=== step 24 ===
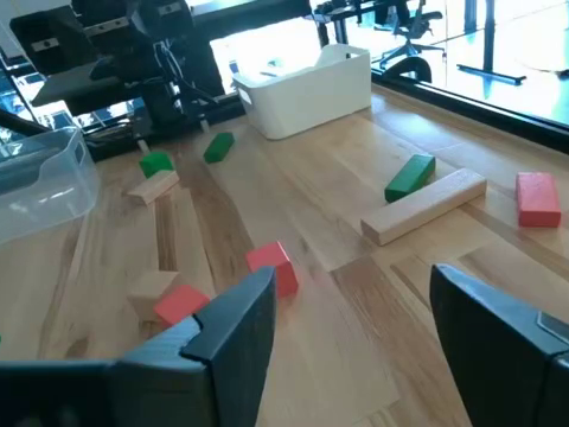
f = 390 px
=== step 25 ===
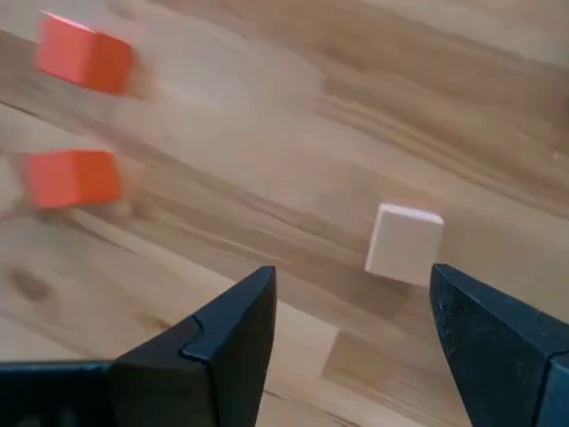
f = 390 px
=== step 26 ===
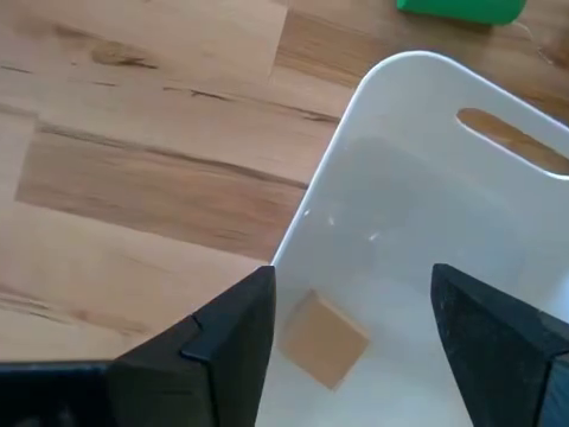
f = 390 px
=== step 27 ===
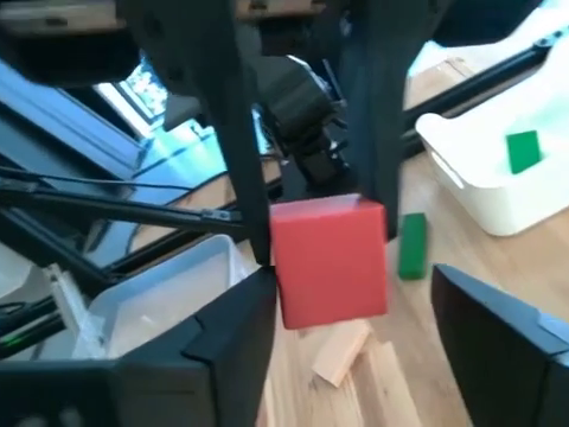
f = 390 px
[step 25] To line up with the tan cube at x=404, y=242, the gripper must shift right.
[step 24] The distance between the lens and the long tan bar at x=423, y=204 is 13.3 inches.
